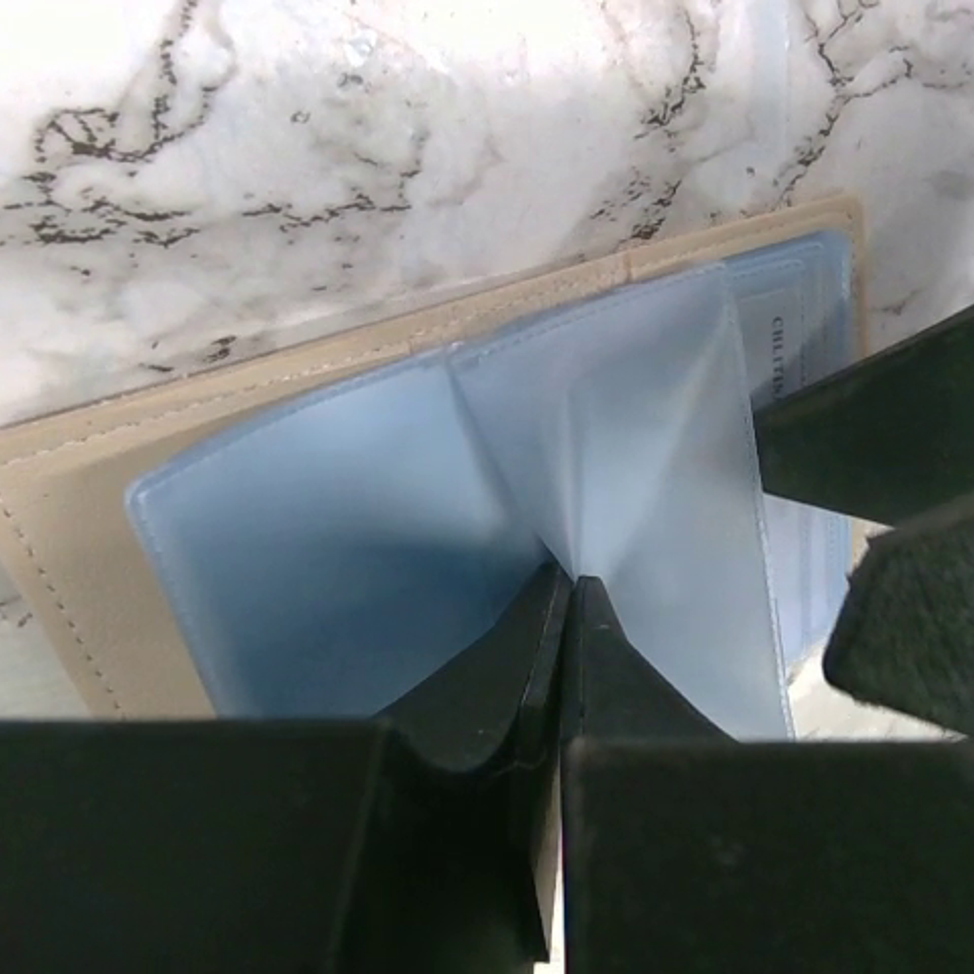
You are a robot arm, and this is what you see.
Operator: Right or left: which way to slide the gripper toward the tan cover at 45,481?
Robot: I'm going with left.
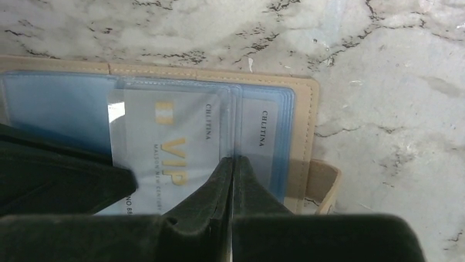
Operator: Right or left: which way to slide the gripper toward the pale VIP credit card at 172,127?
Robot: I'm going with left.
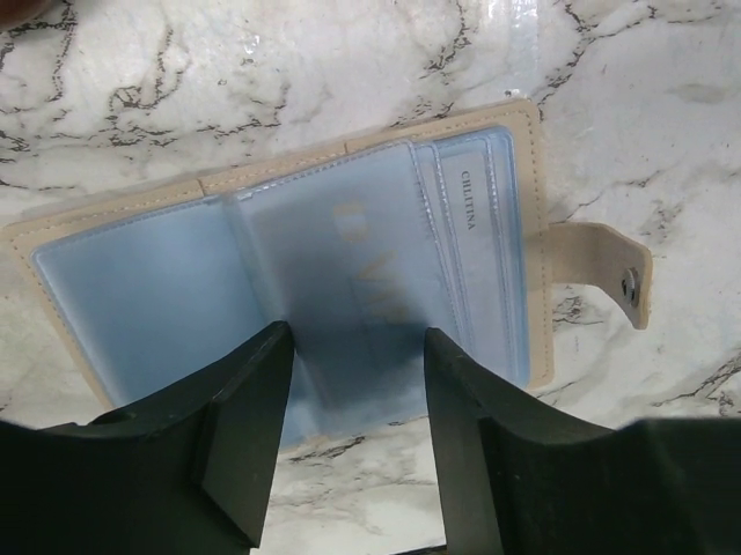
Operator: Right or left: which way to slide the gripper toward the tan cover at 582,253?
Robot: I'm going with right.
